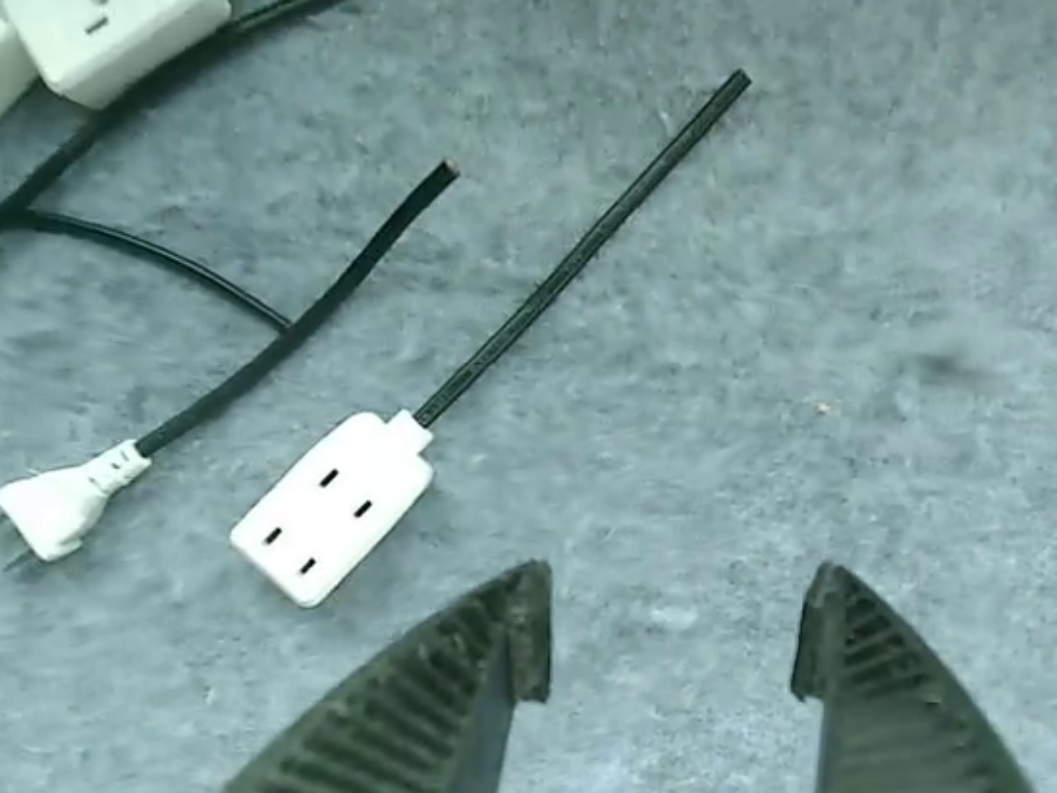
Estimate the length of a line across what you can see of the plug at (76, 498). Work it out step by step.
True size ≈ 3.9 cm
Endpoints: (18, 528), (151, 462)
Apparent size = √((151 − 18)² + (528 − 462)²) = 148 px
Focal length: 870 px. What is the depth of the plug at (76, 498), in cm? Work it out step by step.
Depth = focal length × true size / apparent size = 870 × 3.9 / 148 = 22.9 cm
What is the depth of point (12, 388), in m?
0.25
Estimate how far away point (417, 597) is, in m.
0.25
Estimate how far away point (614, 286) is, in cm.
24.2
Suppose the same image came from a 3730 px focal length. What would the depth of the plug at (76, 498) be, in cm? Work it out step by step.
Depth = focal length × true size / apparent size = 3730 × 3.9 / 148 = 98.3 cm
